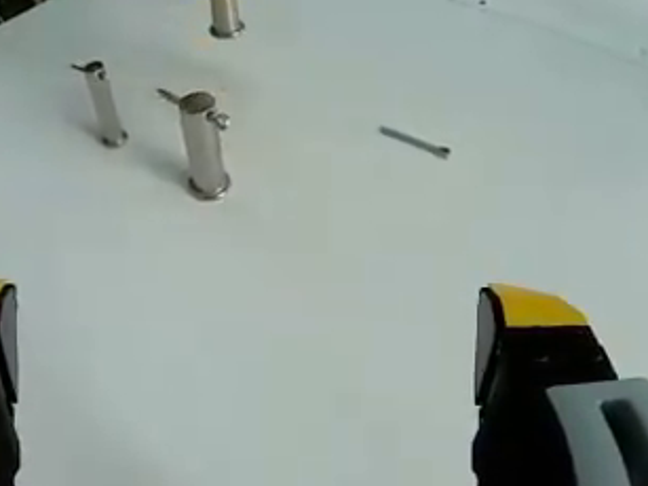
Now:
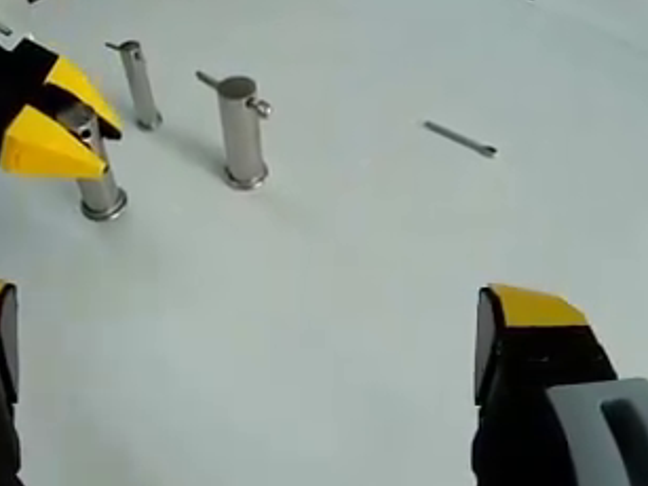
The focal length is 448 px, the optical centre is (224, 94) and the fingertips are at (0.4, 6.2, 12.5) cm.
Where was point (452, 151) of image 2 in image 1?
[409, 154]
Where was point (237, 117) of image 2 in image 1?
[198, 130]
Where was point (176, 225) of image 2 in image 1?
[146, 235]
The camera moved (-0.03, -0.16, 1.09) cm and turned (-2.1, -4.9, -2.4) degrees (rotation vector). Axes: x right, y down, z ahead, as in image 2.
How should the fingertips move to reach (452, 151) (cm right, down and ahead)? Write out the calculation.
Match in image 1: (409, 154)
Lens distortion: too large to triangulate
Depth by eye ≈ 25.3 cm
Right of the camera ≈ 14.2 cm
Down from the camera ≈ 3.6 cm
Offset = (right, down, depth) − fingertips = (14.2, 3.6, 25.3) − (0.4, 6.2, 12.5) = (13.8, -2.6, 12.8) cm
Would the fingertips close on that exact spot? no
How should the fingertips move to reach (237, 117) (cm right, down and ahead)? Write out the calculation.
Match in image 1: (198, 130)
Lens distortion: small
With the camera's turn undone = (198, 130) rotated by (2.1, 4.9, 2.4) degrees = (235, 113)
Disparity in y = 113 − 117 = -4 px, too small to triangulate
Depth by eye ≈ 22.3 cm
Right of the camera = (x − centre x) × depth ÷ focal length = (237 − 224) × 22.3 ÷ 448 = 0.6 cm
Down from the camera = (y − centre y) × depth ÷ focal length = (117 − 94) × 22.3 ÷ 448 = 1.1 cm
Offset = (right, down, depth) − fingertips = (0.6, 1.1, 22.3) − (0.4, 6.2, 12.5) = (0.2, -5.1, 9.8) cm
Would the fingertips close on that exact spot? no
